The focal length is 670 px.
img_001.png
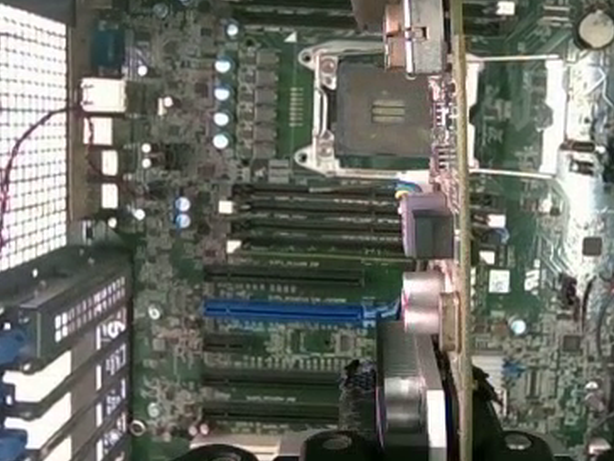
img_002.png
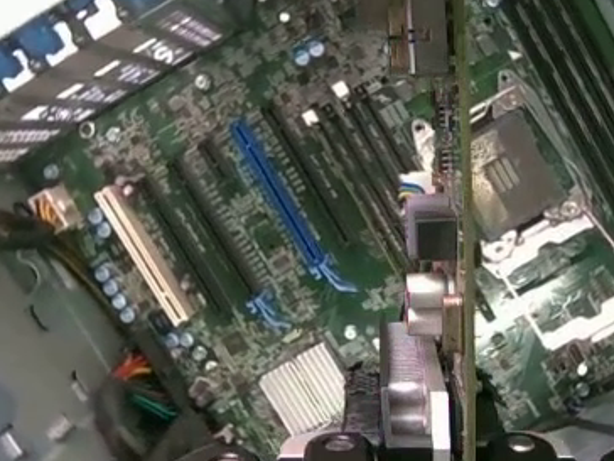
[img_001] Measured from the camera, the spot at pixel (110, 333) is 37 cm away.
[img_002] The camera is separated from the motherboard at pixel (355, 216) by 38 cm.
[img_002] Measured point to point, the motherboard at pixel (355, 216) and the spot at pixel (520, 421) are 15 cm apart.
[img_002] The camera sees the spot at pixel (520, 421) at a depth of 38 cm.
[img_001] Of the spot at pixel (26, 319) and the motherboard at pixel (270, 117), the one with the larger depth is the motherboard at pixel (270, 117).
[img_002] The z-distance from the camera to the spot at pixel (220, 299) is 39 cm.
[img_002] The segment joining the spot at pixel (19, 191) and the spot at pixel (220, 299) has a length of 13 cm.
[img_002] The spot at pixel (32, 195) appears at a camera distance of 40 cm.
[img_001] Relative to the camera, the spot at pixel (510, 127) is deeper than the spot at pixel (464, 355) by 24 cm.
